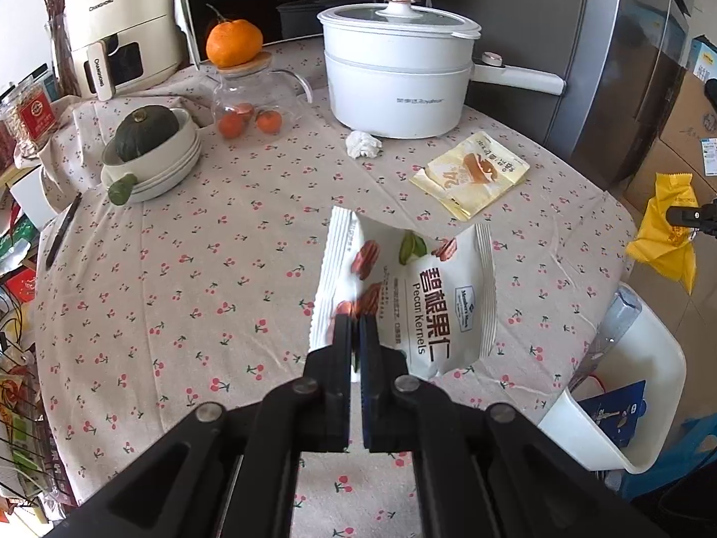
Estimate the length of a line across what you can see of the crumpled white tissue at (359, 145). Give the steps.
True size ≈ 5.0 cm
Endpoints: (345, 145), (382, 145)
Size in the image = 382 - 345 = 37 px
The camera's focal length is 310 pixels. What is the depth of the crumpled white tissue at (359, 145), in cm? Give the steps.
Distance from the camera = focal length * true size / size in the image = 310 * 5.0 / 37 = 41.9 cm
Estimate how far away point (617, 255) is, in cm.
29.0
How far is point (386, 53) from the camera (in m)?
0.317
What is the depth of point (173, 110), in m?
0.382
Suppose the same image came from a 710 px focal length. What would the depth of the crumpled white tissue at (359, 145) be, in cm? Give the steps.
Distance from the camera = focal length * true size / size in the image = 710 * 5.0 / 37 = 95.9 cm
